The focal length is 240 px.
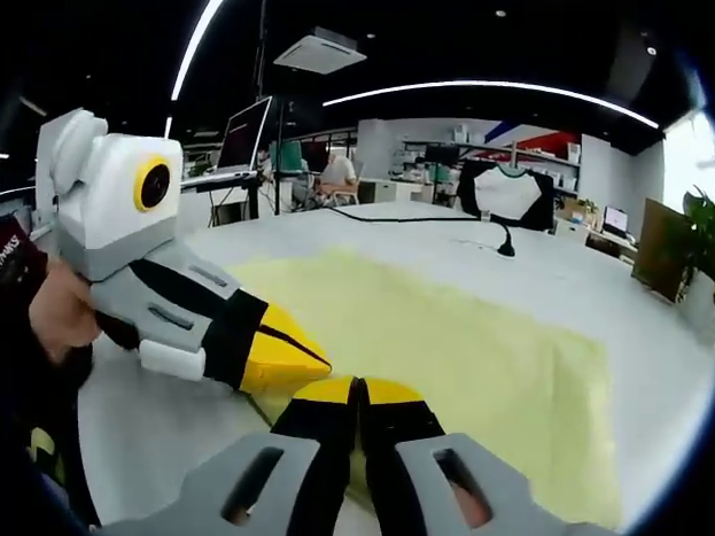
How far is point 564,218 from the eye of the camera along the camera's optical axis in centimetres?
198.2

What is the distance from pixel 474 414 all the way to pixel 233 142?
3.103 feet

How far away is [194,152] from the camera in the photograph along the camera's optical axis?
4.80 m

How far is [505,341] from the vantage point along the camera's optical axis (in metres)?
0.16

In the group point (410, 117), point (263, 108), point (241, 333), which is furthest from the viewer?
point (410, 117)

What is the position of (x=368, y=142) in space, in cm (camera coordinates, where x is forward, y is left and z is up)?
(614.9, -31.7, 351.8)

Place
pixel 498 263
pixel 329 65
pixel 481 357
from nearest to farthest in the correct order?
pixel 481 357 → pixel 498 263 → pixel 329 65

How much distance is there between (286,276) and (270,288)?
3.4 centimetres

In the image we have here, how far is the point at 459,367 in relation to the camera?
144 mm

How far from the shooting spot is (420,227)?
563 mm

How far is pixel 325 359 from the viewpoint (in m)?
0.13

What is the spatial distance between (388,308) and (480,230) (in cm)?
52.5

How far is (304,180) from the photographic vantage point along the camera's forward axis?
7.039ft

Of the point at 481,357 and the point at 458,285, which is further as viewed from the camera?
the point at 458,285

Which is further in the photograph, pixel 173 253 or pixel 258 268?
pixel 258 268

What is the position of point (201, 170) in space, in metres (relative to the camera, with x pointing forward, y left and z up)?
(2.213, 1.816, 1.128)

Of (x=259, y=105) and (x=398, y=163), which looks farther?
(x=398, y=163)

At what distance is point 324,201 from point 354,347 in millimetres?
2100

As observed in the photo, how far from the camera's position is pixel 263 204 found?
2003 millimetres

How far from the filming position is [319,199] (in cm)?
213.7

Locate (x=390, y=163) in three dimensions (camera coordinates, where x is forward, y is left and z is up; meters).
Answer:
(5.971, -0.882, 2.780)

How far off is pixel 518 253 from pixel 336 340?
0.44 m

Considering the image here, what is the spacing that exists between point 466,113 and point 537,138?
67.06 inches
